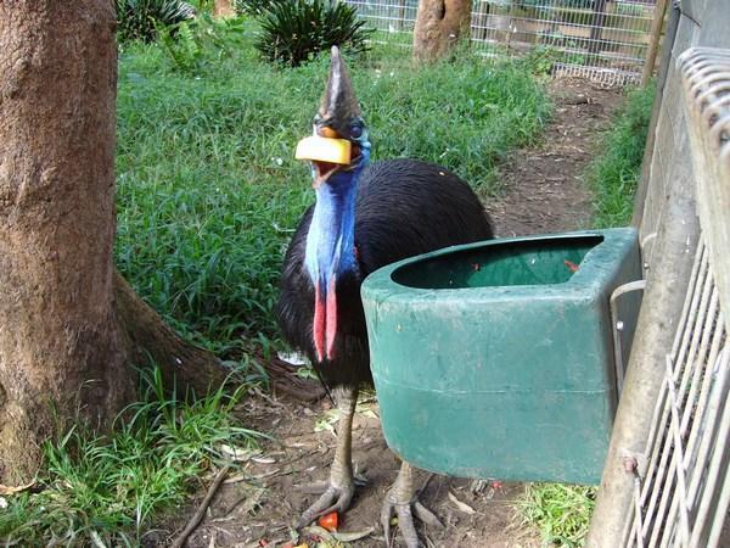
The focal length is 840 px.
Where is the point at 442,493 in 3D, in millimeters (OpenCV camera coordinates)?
(259, 737, 2811)

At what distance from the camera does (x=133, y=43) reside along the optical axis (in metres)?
8.27

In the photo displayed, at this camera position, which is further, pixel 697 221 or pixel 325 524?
pixel 325 524

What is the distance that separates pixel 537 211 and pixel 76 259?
3.43 metres

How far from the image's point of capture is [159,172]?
4.62 meters

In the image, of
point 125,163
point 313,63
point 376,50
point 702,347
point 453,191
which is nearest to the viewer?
point 702,347

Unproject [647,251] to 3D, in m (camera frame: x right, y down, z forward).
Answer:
(0.74, -0.06, 2.20)

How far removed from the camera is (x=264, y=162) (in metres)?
5.12

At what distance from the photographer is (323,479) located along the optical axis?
9.38 ft

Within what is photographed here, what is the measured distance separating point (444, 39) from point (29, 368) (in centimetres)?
644

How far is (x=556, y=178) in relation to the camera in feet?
19.2

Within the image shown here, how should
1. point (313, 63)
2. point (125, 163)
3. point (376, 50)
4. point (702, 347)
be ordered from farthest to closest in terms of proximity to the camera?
1. point (376, 50)
2. point (313, 63)
3. point (125, 163)
4. point (702, 347)

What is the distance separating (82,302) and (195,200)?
1.78 meters

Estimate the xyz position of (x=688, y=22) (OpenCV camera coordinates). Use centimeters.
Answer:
(108, -84, 279)

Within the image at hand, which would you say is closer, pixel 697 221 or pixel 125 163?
pixel 697 221

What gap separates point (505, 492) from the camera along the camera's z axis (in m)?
2.75

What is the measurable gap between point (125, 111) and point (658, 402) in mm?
4740

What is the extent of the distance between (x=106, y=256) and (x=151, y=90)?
364 cm

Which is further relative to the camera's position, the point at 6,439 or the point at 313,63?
the point at 313,63

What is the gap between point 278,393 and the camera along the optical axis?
323 cm

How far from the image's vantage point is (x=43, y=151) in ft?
7.57

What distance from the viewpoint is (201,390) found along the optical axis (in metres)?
3.04

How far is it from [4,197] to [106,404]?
2.42 feet
